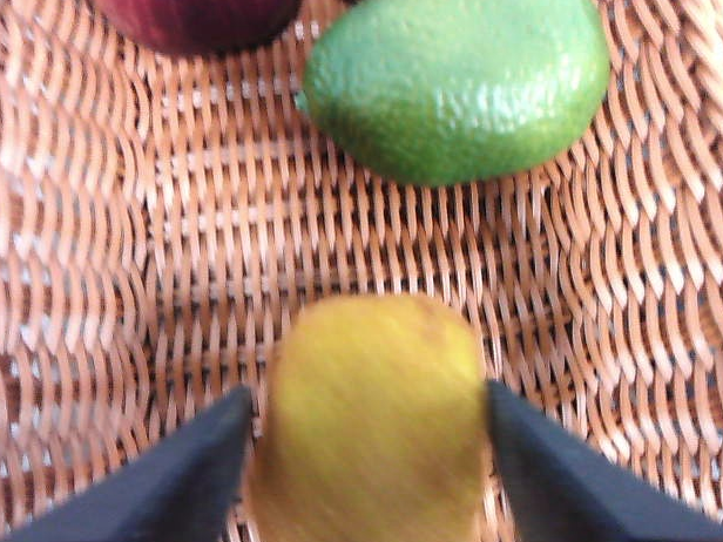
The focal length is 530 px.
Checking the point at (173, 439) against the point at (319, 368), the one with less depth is the point at (173, 439).
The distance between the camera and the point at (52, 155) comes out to fourteen centimetres.
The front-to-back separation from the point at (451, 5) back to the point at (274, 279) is four centimetres.
